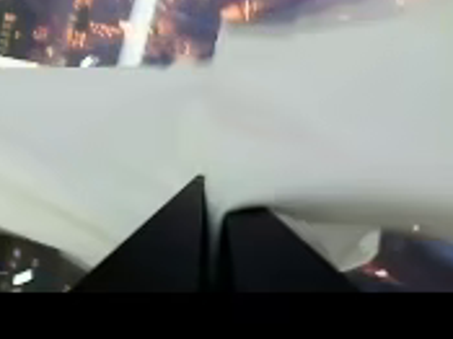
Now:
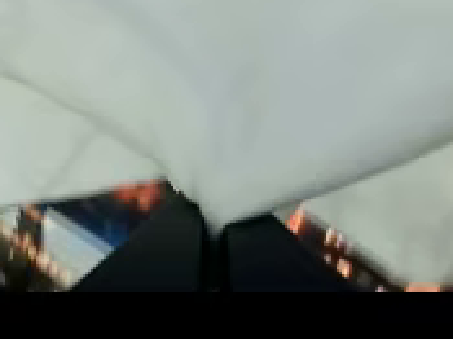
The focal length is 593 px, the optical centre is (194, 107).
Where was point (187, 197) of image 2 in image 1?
on the gripper
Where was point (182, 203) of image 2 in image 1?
on the gripper
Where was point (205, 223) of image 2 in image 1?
on the gripper
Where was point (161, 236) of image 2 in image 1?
on the gripper
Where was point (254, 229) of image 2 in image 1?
on the gripper
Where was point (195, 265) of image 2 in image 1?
on the gripper
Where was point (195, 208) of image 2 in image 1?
on the gripper
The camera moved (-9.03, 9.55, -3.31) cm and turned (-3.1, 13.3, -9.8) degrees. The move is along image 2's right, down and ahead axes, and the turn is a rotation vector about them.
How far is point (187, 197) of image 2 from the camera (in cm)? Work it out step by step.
Match in image 1: it moves with the camera, so can't triangulate
Estimated depth ~ 14.7 cm
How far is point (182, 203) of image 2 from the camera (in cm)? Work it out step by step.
Match in image 1: it moves with the camera, so can't triangulate
Estimated depth ~ 14.4 cm
